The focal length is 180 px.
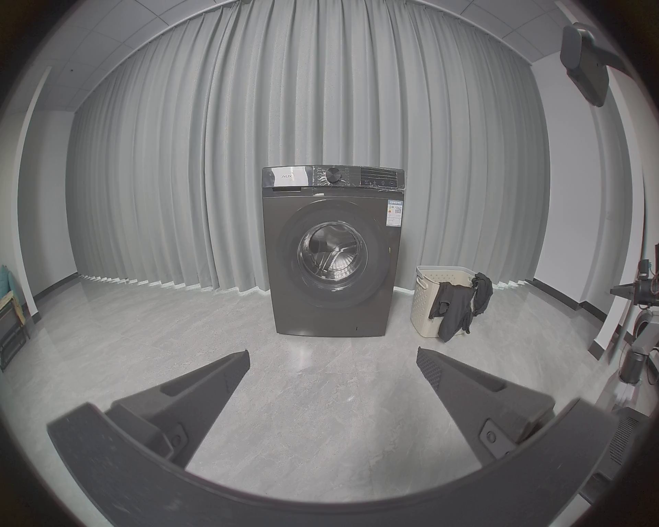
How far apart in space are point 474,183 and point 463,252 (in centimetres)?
60.1

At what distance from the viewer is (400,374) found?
676 mm

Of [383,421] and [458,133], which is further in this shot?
[458,133]

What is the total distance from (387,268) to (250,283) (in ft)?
3.670

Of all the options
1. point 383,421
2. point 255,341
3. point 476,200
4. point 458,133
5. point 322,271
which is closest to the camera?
point 383,421

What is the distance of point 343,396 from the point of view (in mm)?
591

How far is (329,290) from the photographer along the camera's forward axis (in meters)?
0.805

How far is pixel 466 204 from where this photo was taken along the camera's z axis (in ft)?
3.853

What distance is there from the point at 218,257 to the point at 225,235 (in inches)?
7.09

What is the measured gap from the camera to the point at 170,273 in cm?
134.7

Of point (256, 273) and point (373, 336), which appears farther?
point (256, 273)

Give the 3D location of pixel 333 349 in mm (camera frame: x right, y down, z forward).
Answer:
(21, 429, 842)

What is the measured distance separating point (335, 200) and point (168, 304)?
1485 mm

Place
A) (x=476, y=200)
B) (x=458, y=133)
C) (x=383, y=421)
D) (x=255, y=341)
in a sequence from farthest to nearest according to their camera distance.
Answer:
(x=476, y=200), (x=458, y=133), (x=255, y=341), (x=383, y=421)

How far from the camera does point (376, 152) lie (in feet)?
3.550

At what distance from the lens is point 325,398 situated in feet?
1.918

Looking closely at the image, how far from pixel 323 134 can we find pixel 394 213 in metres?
0.834

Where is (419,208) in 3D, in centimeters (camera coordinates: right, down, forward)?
(66.3, -40.1, 119.7)

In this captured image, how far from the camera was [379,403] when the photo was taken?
552 millimetres

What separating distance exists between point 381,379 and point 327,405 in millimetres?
251

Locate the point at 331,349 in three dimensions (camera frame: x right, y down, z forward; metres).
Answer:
(0.009, 0.429, 0.842)

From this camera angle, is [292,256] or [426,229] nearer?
[292,256]

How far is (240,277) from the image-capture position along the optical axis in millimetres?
1334
